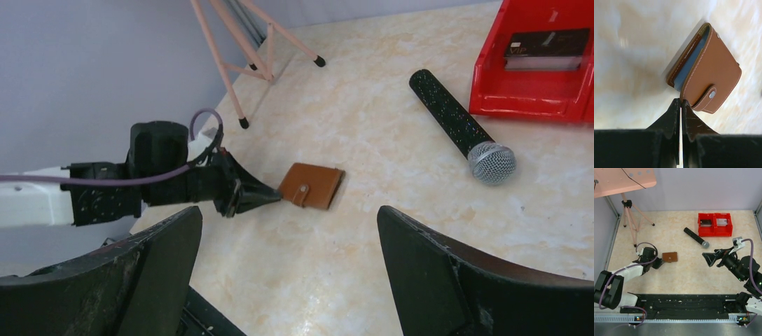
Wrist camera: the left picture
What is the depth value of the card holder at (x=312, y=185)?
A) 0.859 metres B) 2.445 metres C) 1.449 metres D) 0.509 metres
D) 0.509 metres
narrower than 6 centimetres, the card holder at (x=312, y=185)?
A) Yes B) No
B) No
